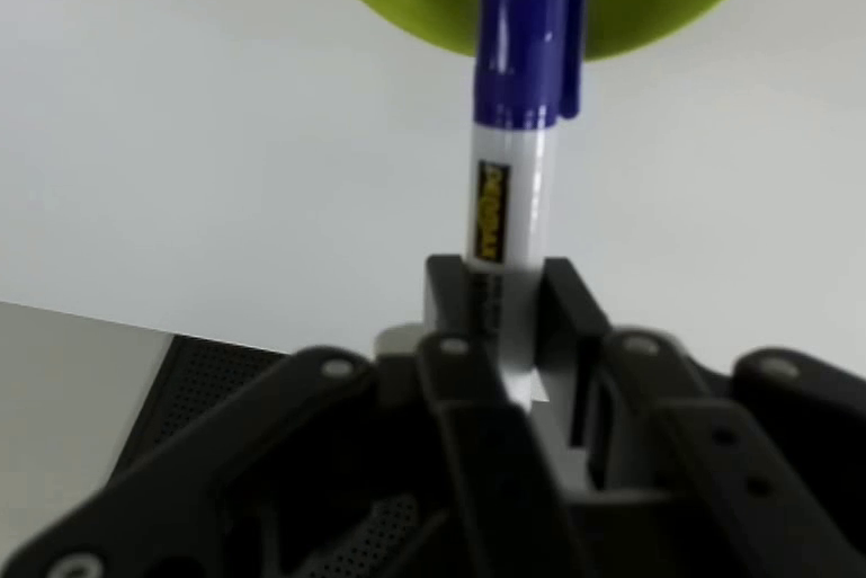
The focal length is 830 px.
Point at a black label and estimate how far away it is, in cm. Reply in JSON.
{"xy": [493, 172], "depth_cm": 15.1}
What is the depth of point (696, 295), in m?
0.378
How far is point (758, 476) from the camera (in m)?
0.091
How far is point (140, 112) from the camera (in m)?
0.381
